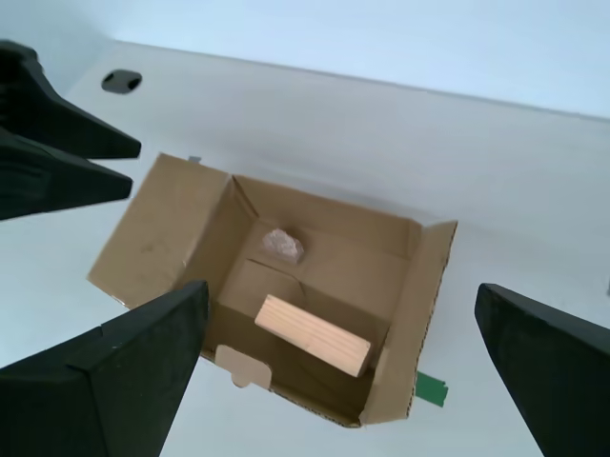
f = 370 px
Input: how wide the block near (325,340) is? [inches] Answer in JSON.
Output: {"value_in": 1.4}
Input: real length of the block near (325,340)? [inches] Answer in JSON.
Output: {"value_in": 4.9}
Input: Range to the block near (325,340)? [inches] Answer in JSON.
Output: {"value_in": 14.9}
